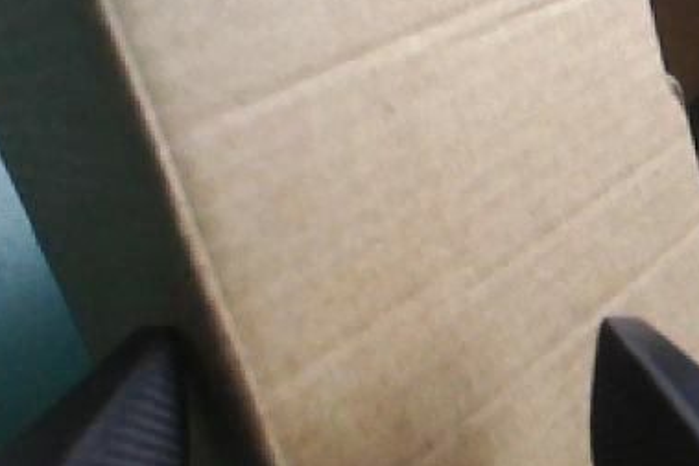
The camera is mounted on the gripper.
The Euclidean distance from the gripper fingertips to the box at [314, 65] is 1.7 in.
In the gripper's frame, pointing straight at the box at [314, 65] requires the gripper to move up.
